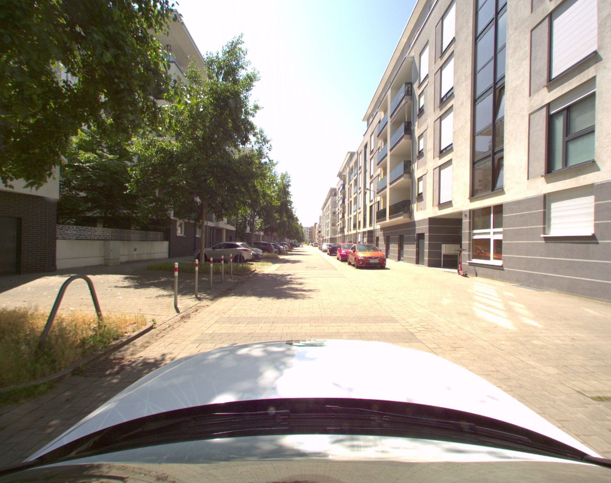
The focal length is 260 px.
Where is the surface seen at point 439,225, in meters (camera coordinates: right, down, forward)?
(8.31, -1.00, 15.98)

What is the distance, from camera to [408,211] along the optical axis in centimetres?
1822

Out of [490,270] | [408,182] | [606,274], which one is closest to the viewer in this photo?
[606,274]

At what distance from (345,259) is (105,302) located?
642 inches

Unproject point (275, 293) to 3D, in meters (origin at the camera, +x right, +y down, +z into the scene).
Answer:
(-0.92, 1.57, 7.82)

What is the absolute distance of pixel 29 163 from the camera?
548 cm

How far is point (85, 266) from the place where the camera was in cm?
1222

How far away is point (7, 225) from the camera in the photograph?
30.8 ft

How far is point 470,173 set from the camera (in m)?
12.0

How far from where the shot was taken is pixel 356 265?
15114 millimetres

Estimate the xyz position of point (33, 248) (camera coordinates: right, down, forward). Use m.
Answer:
(-10.61, 0.28, 9.90)

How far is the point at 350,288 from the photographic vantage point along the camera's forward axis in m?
8.54

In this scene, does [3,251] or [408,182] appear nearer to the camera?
[3,251]

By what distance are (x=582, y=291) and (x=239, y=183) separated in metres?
12.1

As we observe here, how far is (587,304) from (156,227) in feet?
69.4

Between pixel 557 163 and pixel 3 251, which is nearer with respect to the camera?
pixel 557 163

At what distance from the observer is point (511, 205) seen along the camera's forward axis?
9529 mm

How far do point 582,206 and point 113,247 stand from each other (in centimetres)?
1914

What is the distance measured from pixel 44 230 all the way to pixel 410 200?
66.2 feet

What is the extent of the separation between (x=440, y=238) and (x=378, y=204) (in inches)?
477

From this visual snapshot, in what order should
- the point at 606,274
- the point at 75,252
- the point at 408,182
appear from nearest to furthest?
the point at 606,274, the point at 75,252, the point at 408,182

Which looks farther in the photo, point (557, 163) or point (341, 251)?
point (341, 251)

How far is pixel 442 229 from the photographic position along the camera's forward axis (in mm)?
15976
